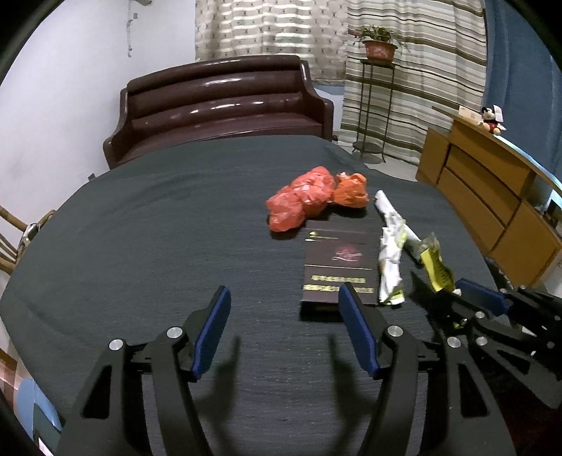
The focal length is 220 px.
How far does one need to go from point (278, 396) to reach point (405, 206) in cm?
24.5

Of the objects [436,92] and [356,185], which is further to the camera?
[436,92]

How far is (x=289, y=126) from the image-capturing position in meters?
1.437

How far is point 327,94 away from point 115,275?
2202mm

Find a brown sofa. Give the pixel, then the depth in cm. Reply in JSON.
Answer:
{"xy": [218, 108], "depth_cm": 151.2}

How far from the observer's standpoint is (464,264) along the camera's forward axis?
6.53 inches

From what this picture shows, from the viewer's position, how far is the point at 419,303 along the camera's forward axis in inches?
5.66

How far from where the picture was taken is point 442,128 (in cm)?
124.5

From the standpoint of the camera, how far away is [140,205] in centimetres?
24.5

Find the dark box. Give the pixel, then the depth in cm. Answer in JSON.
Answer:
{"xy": [337, 263], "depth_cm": 15.1}

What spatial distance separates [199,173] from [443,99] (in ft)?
6.211

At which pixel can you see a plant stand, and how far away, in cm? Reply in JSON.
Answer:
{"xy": [376, 98], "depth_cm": 145.2}

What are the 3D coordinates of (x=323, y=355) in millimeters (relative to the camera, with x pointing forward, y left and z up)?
(120, -24, -76)

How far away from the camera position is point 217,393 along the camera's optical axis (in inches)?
3.94

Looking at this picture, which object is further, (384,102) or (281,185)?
(384,102)

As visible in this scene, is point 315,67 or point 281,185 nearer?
point 281,185

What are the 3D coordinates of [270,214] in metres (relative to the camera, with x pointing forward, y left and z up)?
(0.225, 0.016, 0.023)

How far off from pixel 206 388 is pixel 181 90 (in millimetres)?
2041

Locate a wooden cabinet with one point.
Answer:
[492,196]

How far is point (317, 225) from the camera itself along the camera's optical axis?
0.596 ft

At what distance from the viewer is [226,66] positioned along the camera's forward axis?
4.566 ft
